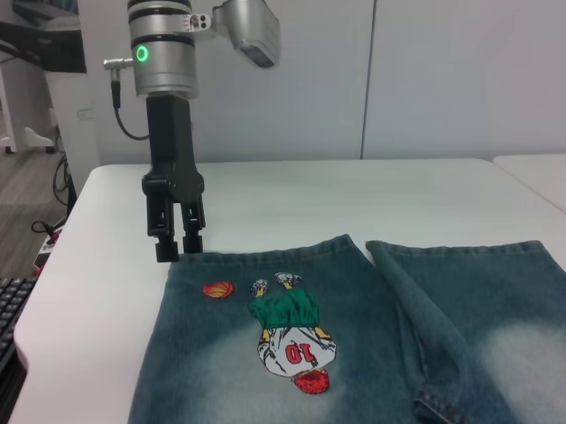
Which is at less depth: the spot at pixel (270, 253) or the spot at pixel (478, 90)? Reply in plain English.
The spot at pixel (270, 253) is the nearer one.
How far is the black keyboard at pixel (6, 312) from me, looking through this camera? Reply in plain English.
Around 51.3 cm.
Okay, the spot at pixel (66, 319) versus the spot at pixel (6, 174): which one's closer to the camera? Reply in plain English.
That would be the spot at pixel (66, 319).
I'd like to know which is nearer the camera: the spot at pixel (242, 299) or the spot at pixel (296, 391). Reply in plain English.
It's the spot at pixel (296, 391).
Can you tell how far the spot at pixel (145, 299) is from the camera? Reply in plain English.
47.6 cm.
